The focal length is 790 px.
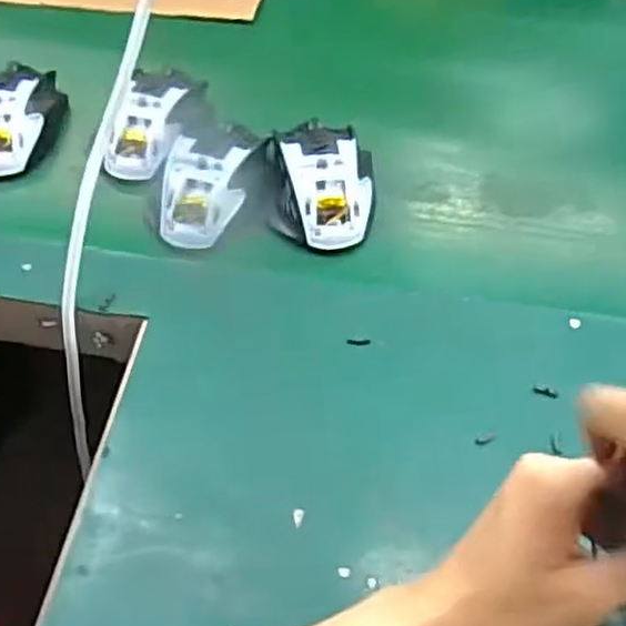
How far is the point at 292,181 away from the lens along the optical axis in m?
0.528

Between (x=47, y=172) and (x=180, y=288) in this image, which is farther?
(x=47, y=172)

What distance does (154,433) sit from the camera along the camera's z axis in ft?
1.422

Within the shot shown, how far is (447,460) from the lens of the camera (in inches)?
17.02

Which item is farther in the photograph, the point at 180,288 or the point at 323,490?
the point at 180,288

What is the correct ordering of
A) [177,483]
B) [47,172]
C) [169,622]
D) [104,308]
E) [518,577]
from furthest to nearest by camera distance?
1. [47,172]
2. [104,308]
3. [177,483]
4. [169,622]
5. [518,577]

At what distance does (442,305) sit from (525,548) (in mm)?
197

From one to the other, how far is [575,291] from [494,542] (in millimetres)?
571

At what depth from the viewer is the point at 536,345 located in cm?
48.5

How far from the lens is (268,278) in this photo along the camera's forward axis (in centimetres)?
51.0

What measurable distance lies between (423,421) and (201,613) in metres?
0.158

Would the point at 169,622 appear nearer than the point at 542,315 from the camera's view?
Yes

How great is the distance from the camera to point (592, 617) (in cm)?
32.1

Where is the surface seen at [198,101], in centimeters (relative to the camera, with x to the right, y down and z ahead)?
(-9.0, -16.5, 61.4)

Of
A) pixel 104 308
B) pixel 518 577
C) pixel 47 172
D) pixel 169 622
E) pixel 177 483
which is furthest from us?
pixel 47 172

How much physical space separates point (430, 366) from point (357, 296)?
0.067 metres

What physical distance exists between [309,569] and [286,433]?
3.06 inches

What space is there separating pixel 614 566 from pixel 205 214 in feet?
1.053

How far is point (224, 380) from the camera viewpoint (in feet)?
1.504

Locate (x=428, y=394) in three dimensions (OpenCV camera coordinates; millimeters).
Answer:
(65, 46, 457)

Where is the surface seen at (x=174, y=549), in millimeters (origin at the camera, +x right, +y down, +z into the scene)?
(-69, 119, 391)

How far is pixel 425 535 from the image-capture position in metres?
0.407

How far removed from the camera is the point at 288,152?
1.774ft
